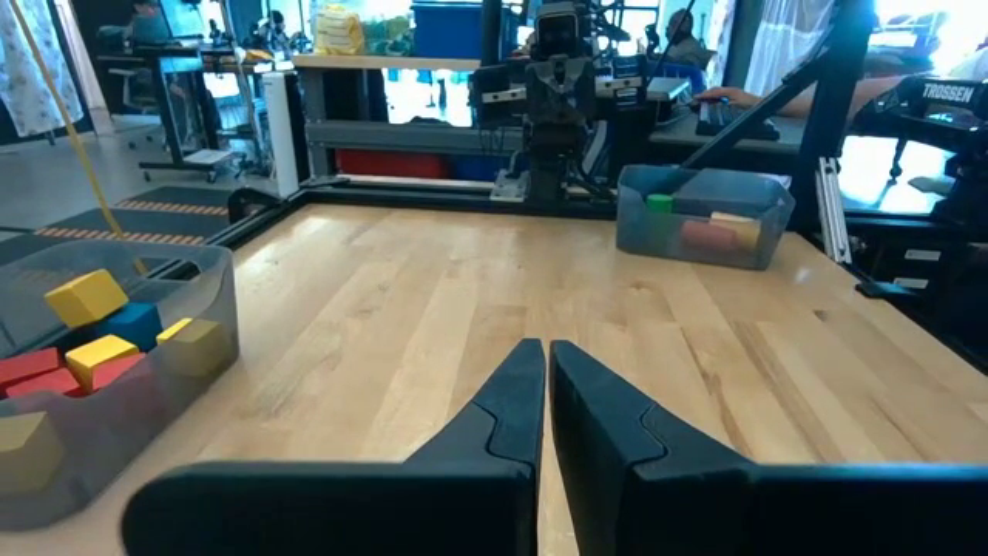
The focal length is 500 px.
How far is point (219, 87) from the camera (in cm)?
399.4
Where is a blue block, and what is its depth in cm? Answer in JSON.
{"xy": [131, 323], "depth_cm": 38.0}
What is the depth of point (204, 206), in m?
3.233
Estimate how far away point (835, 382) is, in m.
0.383
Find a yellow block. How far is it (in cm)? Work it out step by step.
Location: (84, 300)
Endpoints: (76, 278), (97, 320)
Size in the image = √((97 − 76)² + (320 − 278)²) = 47 px
Actual size ≈ 3.3 cm
Distance from the camera = focal length × actual size ÷ size in the image = 500 × 3.3 ÷ 47 = 35.1 cm
